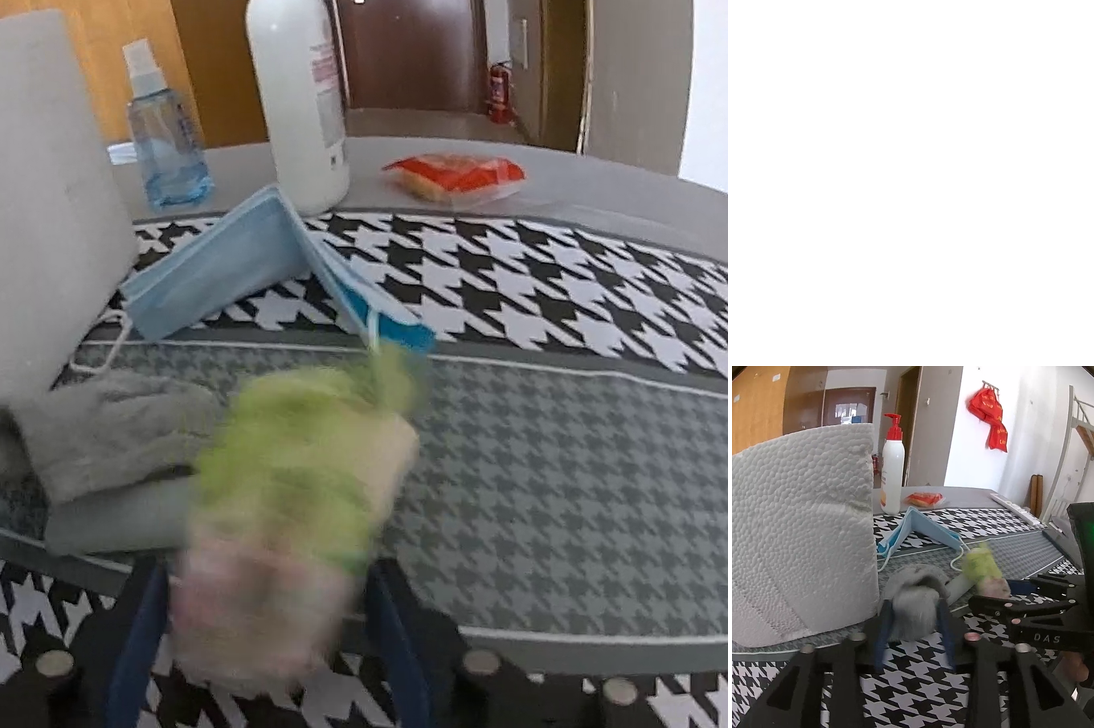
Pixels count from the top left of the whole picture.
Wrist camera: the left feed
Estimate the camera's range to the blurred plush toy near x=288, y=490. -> 96 millimeters.
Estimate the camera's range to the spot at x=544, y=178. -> 335 millimeters.
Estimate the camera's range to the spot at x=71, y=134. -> 187 millimeters.
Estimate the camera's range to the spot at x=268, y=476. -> 97 millimeters.
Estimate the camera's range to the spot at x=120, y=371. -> 197 millimeters.
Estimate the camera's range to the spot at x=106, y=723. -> 52 millimeters.
